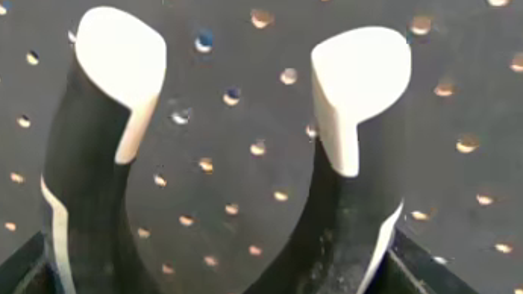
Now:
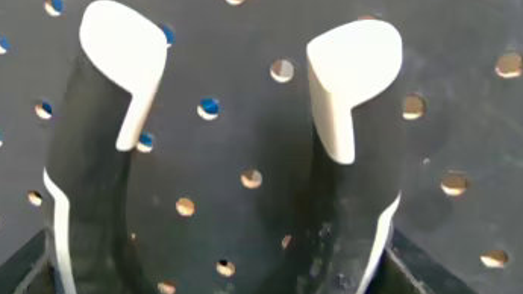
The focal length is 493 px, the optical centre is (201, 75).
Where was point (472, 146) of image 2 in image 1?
[415, 139]
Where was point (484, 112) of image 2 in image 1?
[426, 118]
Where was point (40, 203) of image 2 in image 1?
hidden
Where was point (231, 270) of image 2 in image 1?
[236, 211]
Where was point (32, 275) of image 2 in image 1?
on the gripper
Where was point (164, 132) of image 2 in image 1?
[197, 111]
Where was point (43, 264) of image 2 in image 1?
on the gripper
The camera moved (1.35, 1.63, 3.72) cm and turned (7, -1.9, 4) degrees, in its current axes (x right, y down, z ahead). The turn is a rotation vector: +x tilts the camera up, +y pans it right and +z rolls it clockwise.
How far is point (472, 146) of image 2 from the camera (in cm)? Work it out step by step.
Same point in image 1: (415, 139)
Lens distortion: small
With the camera's turn undone = (415, 139) rotated by (-7, 1.9, -4) degrees = (446, 187)
Disparity in y = 187 − 146 = 41 px
Pixels from centre = 187 − 75 = 112 px
Depth = (focal length × move down − pixels from centre × move ahead) ÷ disparity = (493 × 1.63 − 112 × 3.72) ÷ 41 = (803.59 − 416.64) ÷ 41 = 386.95 ÷ 41 = 9.4 cm
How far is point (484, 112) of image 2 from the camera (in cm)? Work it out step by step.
Same point in image 1: (426, 118)
Lens distortion: small
With the camera's turn undone = (426, 118) rotated by (-7, 1.9, -4) degrees = (455, 164)
Disparity in y = 164 − 112 = 52 px
Pixels from centre = 164 − 75 = 89 px
Depth = (focal length × move down − pixels from centre × move ahead) ÷ disparity = (493 × 1.63 − 89 × 3.72) ÷ 52 = (803.59 − 331.08) ÷ 52 = 472.51 ÷ 52 = 9.1 cm
